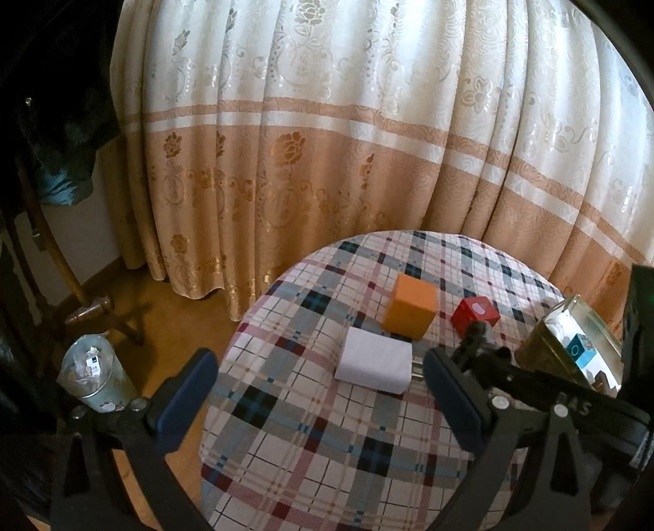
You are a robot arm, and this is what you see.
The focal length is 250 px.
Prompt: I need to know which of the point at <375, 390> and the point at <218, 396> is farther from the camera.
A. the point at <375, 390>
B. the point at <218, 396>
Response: A

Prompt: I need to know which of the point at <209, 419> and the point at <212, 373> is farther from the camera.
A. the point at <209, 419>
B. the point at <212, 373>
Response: A

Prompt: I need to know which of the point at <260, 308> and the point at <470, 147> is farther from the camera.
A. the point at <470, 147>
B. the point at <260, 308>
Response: A

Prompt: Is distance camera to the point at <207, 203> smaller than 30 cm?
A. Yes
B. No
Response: B

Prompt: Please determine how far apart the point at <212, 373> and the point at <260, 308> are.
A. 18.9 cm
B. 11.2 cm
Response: B

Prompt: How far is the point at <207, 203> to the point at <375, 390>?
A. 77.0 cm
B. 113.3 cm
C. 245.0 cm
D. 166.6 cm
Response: A

